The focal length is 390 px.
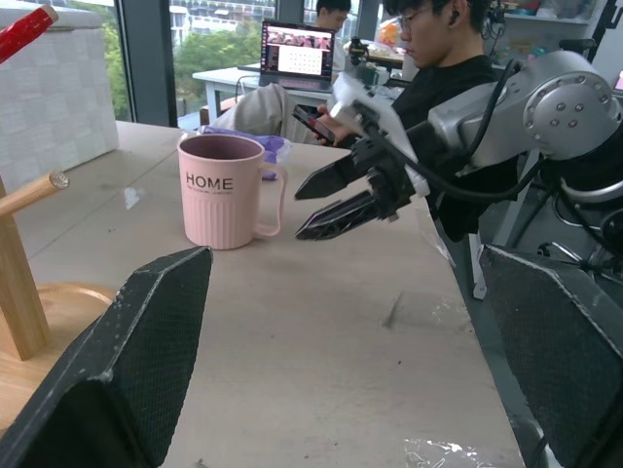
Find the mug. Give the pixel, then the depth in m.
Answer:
(225, 189), 0.351 m

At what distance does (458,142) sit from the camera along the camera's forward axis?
0.298 meters

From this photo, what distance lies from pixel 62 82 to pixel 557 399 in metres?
0.591

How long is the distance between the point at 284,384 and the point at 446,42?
0.896 meters

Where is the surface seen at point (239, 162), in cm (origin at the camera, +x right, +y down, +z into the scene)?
(-6.3, -6.5, 34.0)

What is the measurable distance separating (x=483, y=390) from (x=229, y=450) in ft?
0.578

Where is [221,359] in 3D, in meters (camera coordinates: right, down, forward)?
(-0.062, 0.085, 0.264)

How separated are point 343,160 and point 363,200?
4.5cm

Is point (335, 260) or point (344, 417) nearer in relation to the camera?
point (344, 417)

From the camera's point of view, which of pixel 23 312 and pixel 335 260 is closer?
pixel 23 312

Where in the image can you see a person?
(443, 67)

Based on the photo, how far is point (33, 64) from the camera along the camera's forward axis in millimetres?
442

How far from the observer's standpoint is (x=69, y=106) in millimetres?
496

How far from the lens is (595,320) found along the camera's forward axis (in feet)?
0.202

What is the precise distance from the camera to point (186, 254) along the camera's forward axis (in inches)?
3.50

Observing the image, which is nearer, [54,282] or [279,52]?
[54,282]

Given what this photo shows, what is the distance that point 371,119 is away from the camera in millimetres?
271

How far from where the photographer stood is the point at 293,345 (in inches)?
11.17

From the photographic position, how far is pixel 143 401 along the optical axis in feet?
0.209
